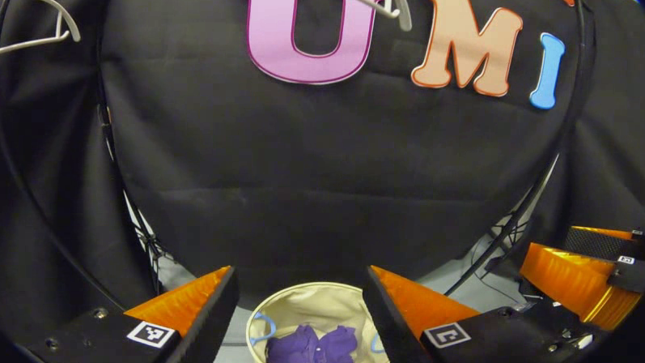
<question>Check: the spot at (187, 307) nearer than 22 centimetres to camera?
[A] Yes
[B] No</question>
<answer>A</answer>
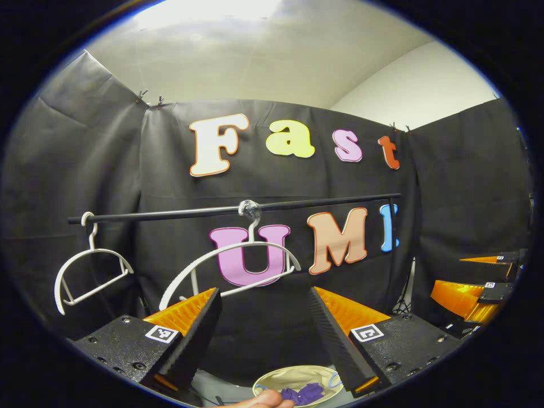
<question>Check: the spot at (405, 148) nearer than 100 centimetres to camera?
[A] No
[B] Yes</question>
<answer>B</answer>
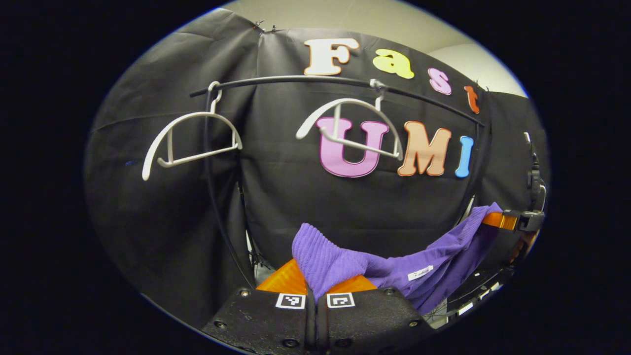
<question>Check: the spot at (194, 175) nearer than 20 centimetres to camera?
[A] No
[B] Yes</question>
<answer>A</answer>
